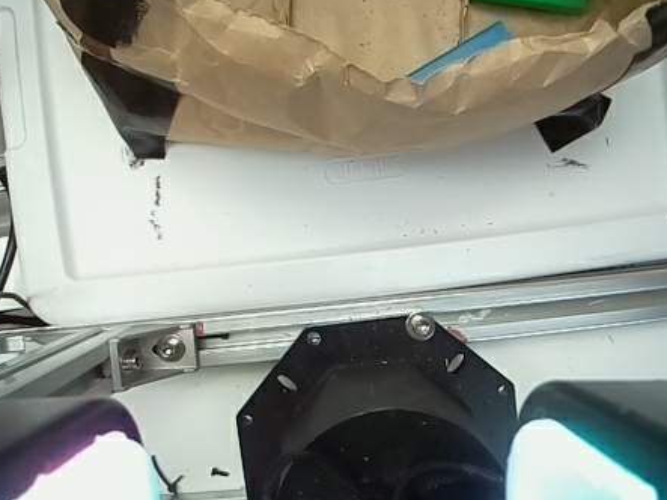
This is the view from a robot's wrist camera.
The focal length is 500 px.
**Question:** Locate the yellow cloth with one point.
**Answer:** Not found

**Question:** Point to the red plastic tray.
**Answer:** Not in the image

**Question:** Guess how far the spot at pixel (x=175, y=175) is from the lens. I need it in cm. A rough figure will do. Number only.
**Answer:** 30

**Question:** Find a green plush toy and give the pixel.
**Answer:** Can't see any green plush toy

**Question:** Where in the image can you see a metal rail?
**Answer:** (x=581, y=297)

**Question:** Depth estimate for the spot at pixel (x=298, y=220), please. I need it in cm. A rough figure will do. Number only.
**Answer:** 30

